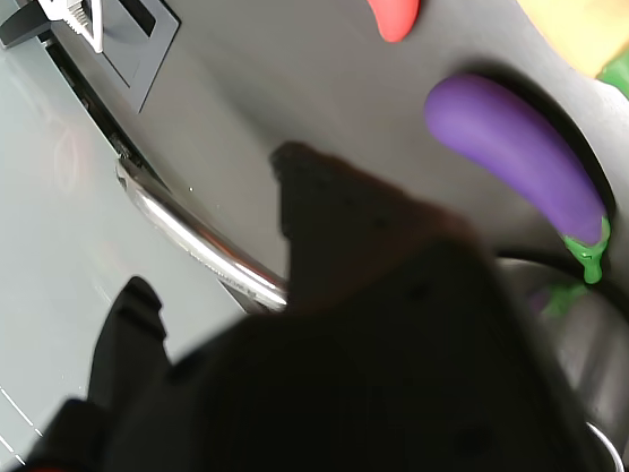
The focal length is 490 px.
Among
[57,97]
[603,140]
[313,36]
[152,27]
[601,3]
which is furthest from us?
[57,97]

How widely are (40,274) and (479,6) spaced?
511 mm

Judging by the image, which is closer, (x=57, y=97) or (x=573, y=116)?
(x=573, y=116)

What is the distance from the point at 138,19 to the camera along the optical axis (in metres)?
0.388

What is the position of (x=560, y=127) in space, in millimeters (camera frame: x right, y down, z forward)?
(130, -57, 226)

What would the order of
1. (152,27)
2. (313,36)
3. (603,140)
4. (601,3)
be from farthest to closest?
(152,27) → (313,36) → (603,140) → (601,3)

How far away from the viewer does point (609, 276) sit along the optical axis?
0.853ft

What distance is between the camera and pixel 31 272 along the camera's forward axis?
48.2 cm

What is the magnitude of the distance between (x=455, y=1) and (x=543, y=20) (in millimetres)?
69

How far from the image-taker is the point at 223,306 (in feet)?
1.905

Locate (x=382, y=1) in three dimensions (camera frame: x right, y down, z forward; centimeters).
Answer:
(3.5, -12.0, 22.5)

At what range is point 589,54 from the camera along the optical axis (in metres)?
0.156

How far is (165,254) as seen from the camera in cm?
56.5

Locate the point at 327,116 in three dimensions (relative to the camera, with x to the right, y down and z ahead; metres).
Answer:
(0.009, -0.082, 0.329)

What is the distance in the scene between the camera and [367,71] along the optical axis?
0.285 m

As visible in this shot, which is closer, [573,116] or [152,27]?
[573,116]

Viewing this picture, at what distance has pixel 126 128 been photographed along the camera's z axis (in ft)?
1.769

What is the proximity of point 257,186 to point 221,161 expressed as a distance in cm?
4.6

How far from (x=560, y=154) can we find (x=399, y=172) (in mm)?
124

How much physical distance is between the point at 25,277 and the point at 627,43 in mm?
576

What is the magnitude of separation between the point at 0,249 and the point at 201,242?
1.097 feet

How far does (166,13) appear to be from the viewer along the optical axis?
0.359m

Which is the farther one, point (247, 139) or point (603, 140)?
point (247, 139)
